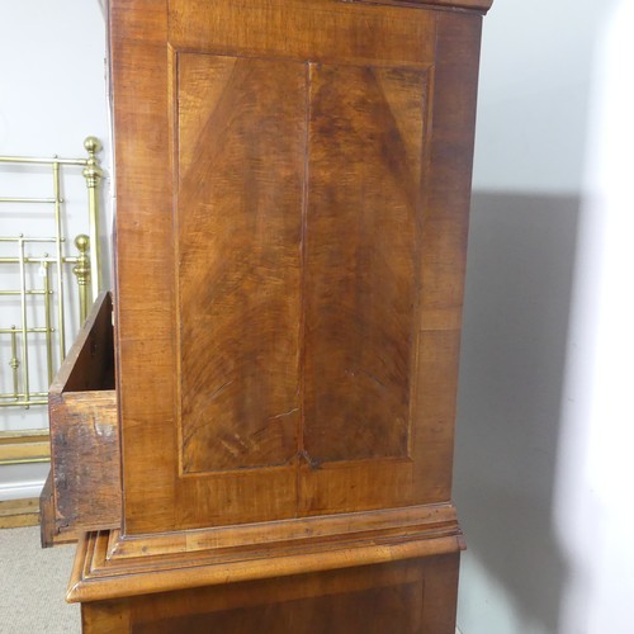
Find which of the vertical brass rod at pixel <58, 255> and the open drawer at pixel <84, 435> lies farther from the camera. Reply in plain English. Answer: Out of the vertical brass rod at pixel <58, 255> and the open drawer at pixel <84, 435>, the one further from the camera is the vertical brass rod.
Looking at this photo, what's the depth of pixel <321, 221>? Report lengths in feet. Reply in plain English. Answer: Pixel <321, 221> appears at a camera distance of 5.1 ft.
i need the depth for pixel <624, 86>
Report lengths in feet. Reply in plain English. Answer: Pixel <624, 86> lies at roughly 5.8 ft from the camera.
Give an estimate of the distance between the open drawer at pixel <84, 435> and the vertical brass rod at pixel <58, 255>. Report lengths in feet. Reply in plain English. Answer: Measured point to point, the open drawer at pixel <84, 435> and the vertical brass rod at pixel <58, 255> are 6.2 ft apart.
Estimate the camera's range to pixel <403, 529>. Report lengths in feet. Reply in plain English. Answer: The range from the camera to pixel <403, 529> is 5.5 ft.
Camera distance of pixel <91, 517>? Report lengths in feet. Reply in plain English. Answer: The distance between the camera and pixel <91, 517> comes out to 5.1 ft.
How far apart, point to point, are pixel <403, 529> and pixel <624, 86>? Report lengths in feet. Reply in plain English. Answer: distance from pixel <403, 529> to pixel <624, 86> is roughly 3.0 ft
